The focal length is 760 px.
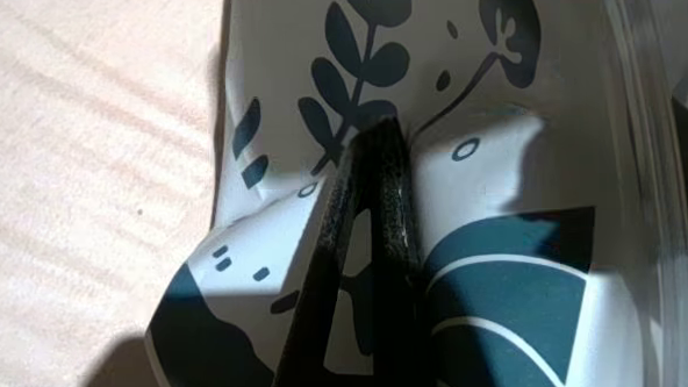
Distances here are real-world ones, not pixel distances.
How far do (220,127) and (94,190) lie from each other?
3.7cm

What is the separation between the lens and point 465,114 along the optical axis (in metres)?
0.13

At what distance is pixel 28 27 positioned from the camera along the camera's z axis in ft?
0.66

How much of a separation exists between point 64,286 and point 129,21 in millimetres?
75

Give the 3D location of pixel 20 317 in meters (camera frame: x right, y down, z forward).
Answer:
(-0.077, 0.029, 0.179)

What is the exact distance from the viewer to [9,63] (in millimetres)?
197

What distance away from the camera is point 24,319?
0.18 m

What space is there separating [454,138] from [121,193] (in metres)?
0.10

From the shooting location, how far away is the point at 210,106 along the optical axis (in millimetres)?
206

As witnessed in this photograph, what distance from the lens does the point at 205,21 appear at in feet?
0.70

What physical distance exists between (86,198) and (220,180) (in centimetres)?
3.4

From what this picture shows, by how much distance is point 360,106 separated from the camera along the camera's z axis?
159 mm

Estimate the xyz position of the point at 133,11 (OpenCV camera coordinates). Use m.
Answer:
(-0.059, -0.051, 0.209)

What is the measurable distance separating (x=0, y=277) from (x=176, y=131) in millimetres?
56

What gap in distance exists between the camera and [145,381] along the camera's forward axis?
182 millimetres

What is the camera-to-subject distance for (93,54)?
0.20m

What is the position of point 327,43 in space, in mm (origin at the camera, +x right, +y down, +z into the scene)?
(-4, -33, 166)

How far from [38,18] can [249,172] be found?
73mm
